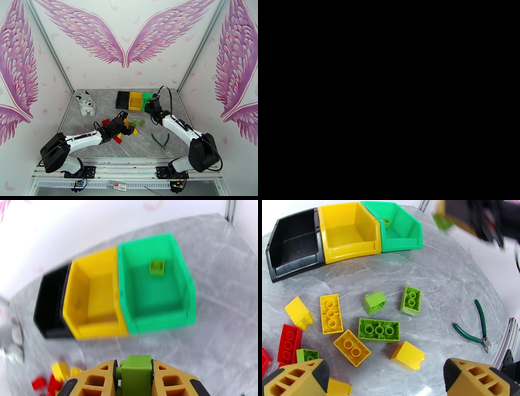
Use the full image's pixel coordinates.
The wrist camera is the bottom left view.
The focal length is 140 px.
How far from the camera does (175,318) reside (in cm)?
21.9

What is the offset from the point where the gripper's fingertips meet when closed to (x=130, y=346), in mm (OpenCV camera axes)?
(-7, 46, 172)

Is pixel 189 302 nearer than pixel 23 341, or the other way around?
pixel 189 302

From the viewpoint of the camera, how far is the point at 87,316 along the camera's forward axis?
310 mm

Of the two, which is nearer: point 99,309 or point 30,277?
point 99,309

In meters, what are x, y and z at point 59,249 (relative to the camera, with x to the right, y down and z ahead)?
(-0.254, -0.172, 0.401)

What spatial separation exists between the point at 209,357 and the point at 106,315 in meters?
0.237

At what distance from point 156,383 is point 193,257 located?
0.313 m

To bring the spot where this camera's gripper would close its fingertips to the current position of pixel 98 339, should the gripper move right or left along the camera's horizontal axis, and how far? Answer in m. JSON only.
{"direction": "left", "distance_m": 0.076}

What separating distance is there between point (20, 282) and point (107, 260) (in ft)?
1.639

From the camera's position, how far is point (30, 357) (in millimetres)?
326

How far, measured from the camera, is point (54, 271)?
31.4 centimetres

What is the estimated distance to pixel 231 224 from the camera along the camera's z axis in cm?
34.0

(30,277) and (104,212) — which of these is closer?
(104,212)

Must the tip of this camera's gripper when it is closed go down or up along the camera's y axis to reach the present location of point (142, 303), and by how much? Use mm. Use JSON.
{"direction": "up", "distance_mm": 39}

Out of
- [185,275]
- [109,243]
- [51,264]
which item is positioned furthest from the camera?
[51,264]

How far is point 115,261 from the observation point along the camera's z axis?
0.257 metres

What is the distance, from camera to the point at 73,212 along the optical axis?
0.980 ft

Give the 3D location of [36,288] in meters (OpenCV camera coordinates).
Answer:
(-0.386, -0.042, 0.445)

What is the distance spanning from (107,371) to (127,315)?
0.150 m

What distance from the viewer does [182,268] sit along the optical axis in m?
0.212

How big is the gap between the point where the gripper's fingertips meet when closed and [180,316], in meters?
0.150

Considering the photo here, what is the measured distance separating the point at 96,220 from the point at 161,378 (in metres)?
0.413

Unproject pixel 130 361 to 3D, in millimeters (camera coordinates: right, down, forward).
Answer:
(-1, 39, 80)

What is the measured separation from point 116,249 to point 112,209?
161 mm

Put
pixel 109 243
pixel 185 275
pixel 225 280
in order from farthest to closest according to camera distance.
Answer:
pixel 109 243
pixel 225 280
pixel 185 275

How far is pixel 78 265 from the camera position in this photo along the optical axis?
0.308 meters
